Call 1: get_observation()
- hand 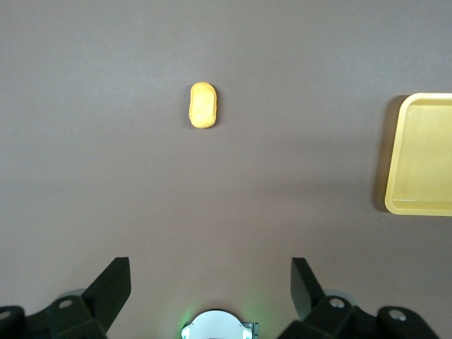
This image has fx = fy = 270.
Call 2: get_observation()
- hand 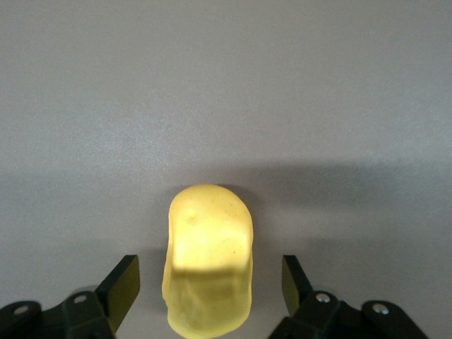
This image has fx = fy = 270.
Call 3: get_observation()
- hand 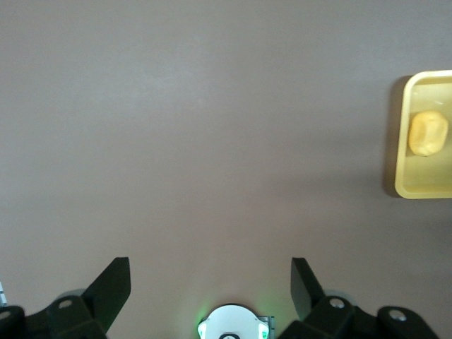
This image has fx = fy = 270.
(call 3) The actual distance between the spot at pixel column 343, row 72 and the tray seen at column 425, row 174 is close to 11.3 inches.
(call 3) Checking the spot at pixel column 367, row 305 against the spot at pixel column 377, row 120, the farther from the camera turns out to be the spot at pixel column 367, row 305.
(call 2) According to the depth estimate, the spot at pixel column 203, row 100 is 7.3 inches from the camera.
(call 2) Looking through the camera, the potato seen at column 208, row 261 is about 5.9 inches away.
